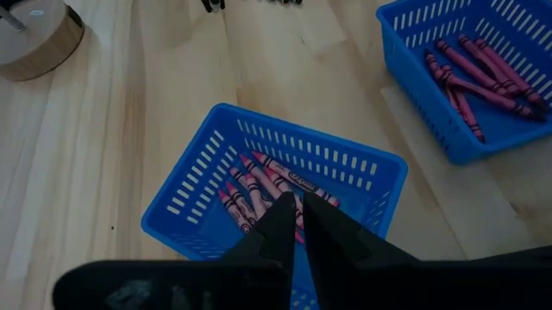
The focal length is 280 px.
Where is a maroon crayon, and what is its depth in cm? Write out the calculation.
Pixel: (493, 70)
Endpoints: (460, 38), (517, 94)
Span in the image = sqrt((517 - 460)^2 + (94 - 38)^2) = 80 px
True span ≈ 7.5 cm
Distance from the camera = focal length * true span / span in the image = 280 * 7.5 / 80 = 26.2 cm
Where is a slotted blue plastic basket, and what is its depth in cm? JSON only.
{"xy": [359, 172], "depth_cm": 20.8}
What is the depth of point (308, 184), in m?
0.232
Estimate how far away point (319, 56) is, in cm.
30.7
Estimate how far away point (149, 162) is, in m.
0.290
